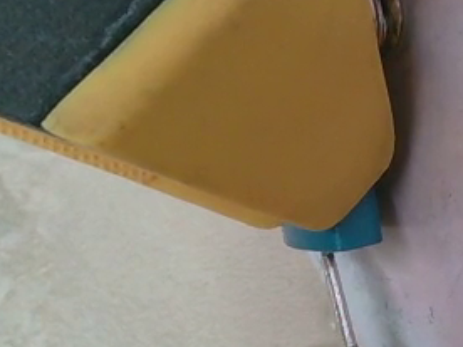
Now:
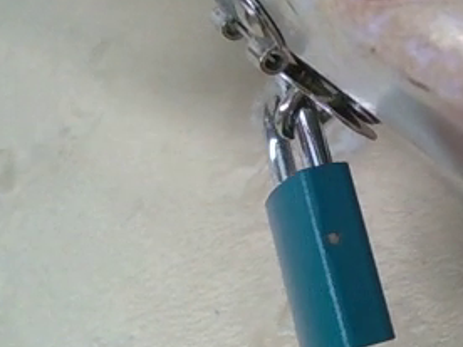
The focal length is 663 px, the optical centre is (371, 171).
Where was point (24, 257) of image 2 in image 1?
[87, 191]
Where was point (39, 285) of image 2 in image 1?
[105, 219]
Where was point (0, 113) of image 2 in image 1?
hidden
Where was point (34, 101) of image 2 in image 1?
hidden
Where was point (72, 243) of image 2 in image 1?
[143, 193]
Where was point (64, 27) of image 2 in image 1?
out of view
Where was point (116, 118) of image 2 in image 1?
hidden
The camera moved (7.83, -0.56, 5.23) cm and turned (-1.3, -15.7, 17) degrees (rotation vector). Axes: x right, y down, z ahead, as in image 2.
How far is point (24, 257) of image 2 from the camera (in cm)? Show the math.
Match in image 1: (87, 191)
Lens distortion: small
Without the rotation = (87, 191) rotated by (1.3, 15.7, -17) degrees = (296, 226)
Shift in x = 296 − 24 = 272 px
Pixels from centre = 296 − 371 = -75 px
Depth = (focal length × move right − pixels from centre × move ahead) / shift = (663 × 7.83 − (-75) × 5.23) / 272 = (5191.29 − (-392.25)) / 272 = 5583.54 / 272 = 20.5 cm
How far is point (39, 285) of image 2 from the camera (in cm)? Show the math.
Match in image 1: (105, 219)
Lens distortion: small
Without the rotation = (105, 219) rotated by (1.3, 15.7, -17) degrees = (319, 246)
Shift in x = 319 − 39 = 280 px
Pixels from centre = 319 − 371 = -52 px
Depth = (focal length × move right − pixels from centre × move ahead) / shift = (663 × 7.83 − (-52) × 5.23) / 280 = (5191.29 − (-271.96)) / 280 = 5463.25 / 280 = 19.5 cm
